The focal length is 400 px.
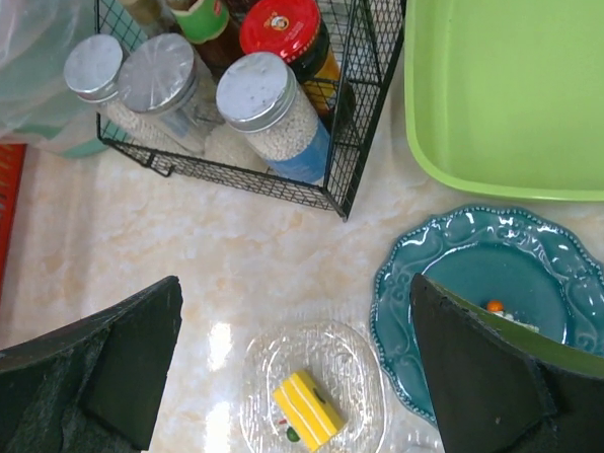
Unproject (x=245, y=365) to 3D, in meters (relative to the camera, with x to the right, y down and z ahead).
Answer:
(-0.060, 0.147, 0.420)

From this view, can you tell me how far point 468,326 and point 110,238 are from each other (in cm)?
51.4

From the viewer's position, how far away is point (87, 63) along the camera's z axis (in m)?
0.33

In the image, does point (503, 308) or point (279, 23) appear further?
point (503, 308)

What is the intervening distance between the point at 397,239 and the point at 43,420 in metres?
0.34

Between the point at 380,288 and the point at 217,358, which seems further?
the point at 217,358

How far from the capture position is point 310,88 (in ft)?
1.08

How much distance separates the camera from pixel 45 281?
537mm

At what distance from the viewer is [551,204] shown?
36.7cm

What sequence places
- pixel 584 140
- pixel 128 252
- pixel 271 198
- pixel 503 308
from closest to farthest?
pixel 503 308 < pixel 584 140 < pixel 271 198 < pixel 128 252

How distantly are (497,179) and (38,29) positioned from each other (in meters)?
0.44

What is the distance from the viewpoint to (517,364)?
7.5 cm

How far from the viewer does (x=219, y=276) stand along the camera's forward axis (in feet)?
1.50

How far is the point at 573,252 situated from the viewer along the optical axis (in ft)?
1.09

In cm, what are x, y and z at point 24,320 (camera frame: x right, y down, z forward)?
(-37.1, 12.6, 52.9)

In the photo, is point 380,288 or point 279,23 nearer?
point 279,23

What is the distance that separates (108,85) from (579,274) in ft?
1.39

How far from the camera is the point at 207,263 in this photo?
1.529 ft

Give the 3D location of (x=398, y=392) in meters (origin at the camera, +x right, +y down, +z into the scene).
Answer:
(0.085, 0.147, 0.347)

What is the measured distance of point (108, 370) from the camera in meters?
0.09

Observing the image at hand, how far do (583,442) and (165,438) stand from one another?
1.502 ft

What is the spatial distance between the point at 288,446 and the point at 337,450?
5.0cm

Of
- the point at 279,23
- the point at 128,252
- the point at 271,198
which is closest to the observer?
the point at 279,23
